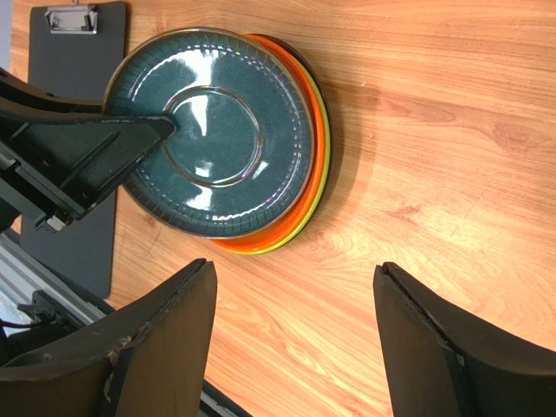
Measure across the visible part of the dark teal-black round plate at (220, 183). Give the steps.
Physical span ≈ 13.4 cm
Opposite edges: (187, 29), (240, 235)
Apparent span = √((240 - 187)² + (235 - 29)²) = 213 px
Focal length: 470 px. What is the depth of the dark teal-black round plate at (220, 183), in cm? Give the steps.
Depth = focal length × physical span / apparent span = 470 × 13.4 / 213 = 29.6 cm
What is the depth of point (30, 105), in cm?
29.4
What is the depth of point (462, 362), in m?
0.069
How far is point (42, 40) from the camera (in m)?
0.558
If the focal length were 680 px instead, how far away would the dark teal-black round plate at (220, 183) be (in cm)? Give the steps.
Depth = focal length × physical span / apparent span = 680 × 13.4 / 213 = 42.8 cm
